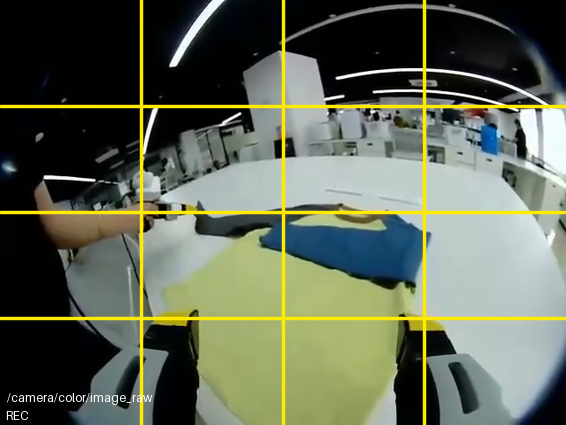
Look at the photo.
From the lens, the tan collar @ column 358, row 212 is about 41 cm away.
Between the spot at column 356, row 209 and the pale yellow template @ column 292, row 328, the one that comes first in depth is the pale yellow template @ column 292, row 328.
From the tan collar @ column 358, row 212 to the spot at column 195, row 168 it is 580 cm.
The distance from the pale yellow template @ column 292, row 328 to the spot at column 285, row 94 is 313 cm.
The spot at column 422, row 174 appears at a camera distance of 60 cm.
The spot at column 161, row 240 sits 51 cm from the camera.
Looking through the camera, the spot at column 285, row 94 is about 239 cm away.
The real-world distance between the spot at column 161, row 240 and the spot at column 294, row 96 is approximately 292 cm.
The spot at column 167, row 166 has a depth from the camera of 430 cm.
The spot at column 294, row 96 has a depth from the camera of 244 cm.
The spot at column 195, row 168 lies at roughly 494 cm from the camera.
